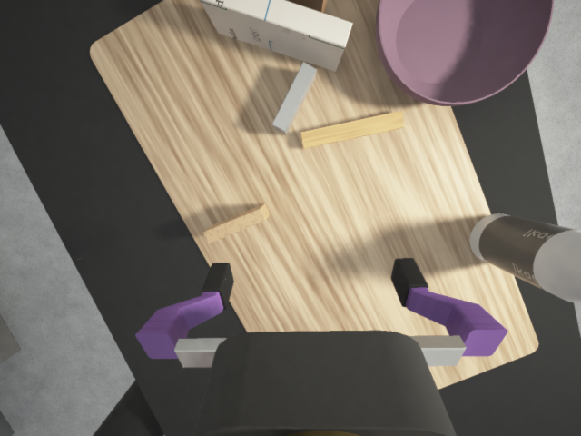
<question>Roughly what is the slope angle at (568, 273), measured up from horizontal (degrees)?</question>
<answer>61</answer>
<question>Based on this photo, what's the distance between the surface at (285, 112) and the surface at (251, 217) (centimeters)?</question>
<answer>11</answer>
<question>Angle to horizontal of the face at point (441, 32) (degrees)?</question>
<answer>0</answer>
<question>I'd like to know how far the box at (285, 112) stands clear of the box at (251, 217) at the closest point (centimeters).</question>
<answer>8</answer>
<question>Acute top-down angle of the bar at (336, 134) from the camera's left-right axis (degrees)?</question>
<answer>11</answer>
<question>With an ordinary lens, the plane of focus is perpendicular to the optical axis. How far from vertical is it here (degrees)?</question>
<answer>80</answer>
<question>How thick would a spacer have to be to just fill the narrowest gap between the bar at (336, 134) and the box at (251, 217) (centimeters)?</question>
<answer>7</answer>
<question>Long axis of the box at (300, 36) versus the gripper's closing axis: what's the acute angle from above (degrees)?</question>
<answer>19</answer>
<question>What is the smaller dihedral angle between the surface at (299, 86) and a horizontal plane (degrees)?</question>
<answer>0</answer>
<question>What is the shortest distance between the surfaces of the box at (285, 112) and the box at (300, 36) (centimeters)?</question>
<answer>1</answer>
